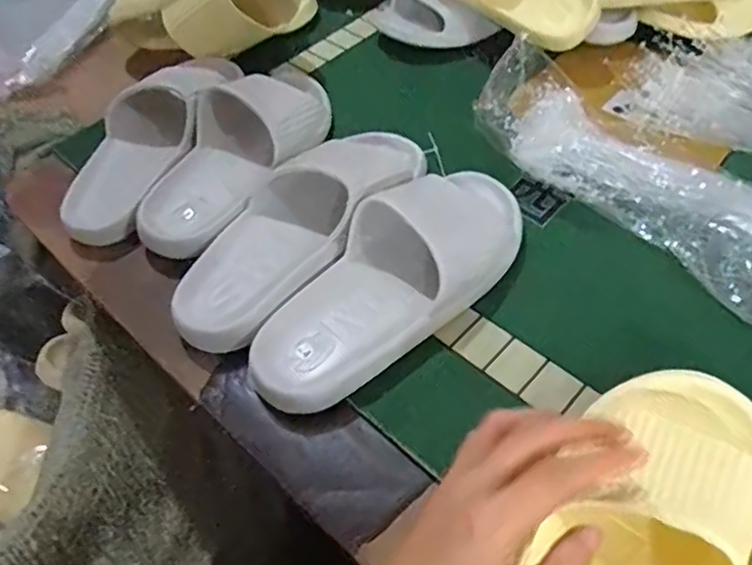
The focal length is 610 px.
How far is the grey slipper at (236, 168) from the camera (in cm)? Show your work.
Opposite edges: (138, 237), (312, 78)
Real span across the line of sight ≈ 22.2 cm
Span in the image = √((312 − 138)² + (237 − 78)²) = 236 px
Distance from the camera = focal length × real span ÷ span in the image = 610 × 22.2 ÷ 236 = 57.4 cm
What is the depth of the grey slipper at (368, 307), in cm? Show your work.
Opposite edges: (250, 378), (507, 189)
Real span across the line of sight ≈ 24.9 cm
Span in the image = √((507 − 250)² + (378 − 189)²) = 319 px
Distance from the camera = focal length × real span ÷ span in the image = 610 × 24.9 ÷ 319 = 47.6 cm
